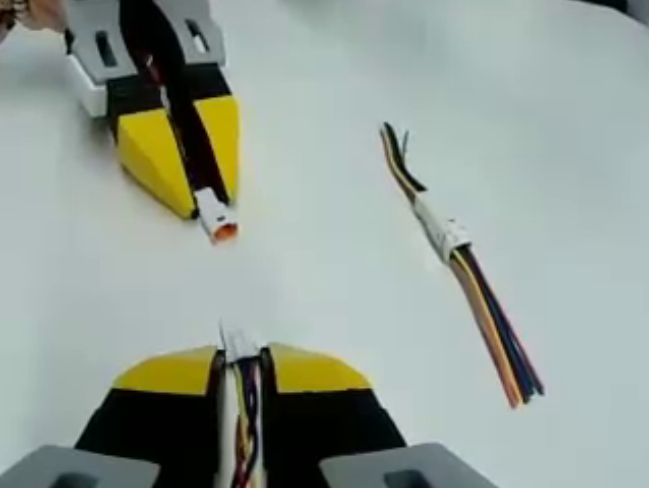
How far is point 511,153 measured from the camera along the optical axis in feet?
0.775

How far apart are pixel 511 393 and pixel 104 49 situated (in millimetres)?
226

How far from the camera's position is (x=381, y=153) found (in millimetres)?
221

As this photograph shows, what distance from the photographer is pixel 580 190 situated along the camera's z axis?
0.716ft

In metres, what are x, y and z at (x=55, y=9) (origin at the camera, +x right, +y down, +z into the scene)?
(-0.158, -0.138, 0.192)

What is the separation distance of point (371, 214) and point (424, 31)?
27.9 cm

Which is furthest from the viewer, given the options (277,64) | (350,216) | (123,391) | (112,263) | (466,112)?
(277,64)

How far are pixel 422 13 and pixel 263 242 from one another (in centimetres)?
38.7

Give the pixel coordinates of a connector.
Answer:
(218, 220)

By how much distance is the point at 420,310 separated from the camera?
15.5 centimetres

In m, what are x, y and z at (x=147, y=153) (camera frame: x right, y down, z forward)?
(-0.071, -0.036, 0.160)

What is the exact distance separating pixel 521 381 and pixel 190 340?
0.376 feet

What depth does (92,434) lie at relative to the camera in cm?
6.7

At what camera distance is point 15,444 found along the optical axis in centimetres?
9.6

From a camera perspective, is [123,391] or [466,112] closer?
[123,391]

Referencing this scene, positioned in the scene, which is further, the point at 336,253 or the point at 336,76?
the point at 336,76

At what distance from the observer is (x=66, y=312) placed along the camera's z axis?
13.2 centimetres

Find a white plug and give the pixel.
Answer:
[228, 342]

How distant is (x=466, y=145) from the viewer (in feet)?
0.773
